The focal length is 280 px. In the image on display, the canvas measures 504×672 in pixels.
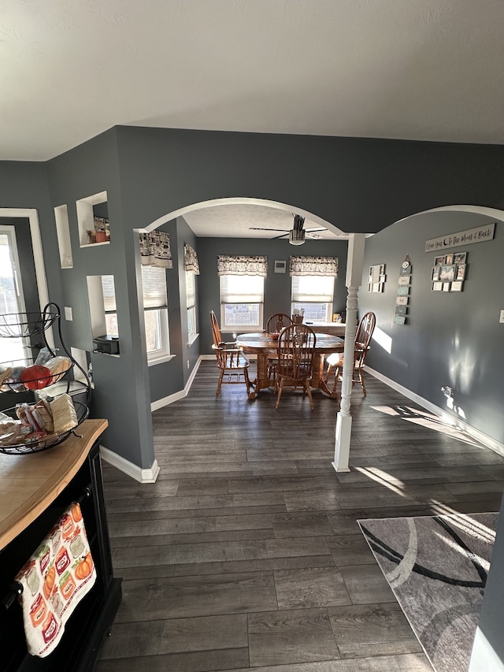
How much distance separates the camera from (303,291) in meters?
6.05

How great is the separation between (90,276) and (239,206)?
1915 millimetres

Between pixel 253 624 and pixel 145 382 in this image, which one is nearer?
pixel 253 624

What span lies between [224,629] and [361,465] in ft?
5.43

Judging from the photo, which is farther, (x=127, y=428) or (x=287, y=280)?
(x=287, y=280)

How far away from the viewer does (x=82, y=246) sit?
226 centimetres

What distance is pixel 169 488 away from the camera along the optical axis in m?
2.22

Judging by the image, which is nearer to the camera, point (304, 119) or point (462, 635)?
point (462, 635)

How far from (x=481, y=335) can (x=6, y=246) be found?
4.52 metres

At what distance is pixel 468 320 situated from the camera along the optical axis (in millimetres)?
3041

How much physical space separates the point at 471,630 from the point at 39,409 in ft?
7.01

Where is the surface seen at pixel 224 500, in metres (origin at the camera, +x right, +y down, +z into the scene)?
(-0.21, 1.22, 2.10)

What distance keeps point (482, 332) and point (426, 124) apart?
2.10 meters

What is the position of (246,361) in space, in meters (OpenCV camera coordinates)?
(-0.09, 0.40, 4.40)

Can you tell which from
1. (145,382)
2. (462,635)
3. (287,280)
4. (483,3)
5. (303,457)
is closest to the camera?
(483,3)

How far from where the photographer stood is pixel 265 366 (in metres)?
4.06

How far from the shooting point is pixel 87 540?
1.20 meters

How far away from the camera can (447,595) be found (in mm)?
1476

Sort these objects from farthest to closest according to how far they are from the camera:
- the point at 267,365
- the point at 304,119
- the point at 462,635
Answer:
the point at 267,365 → the point at 304,119 → the point at 462,635

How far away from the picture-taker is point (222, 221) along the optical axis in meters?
4.27

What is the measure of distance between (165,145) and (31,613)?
7.75 feet

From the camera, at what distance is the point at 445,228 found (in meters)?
3.37

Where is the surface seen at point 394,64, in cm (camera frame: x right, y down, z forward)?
(67, -128, 133)
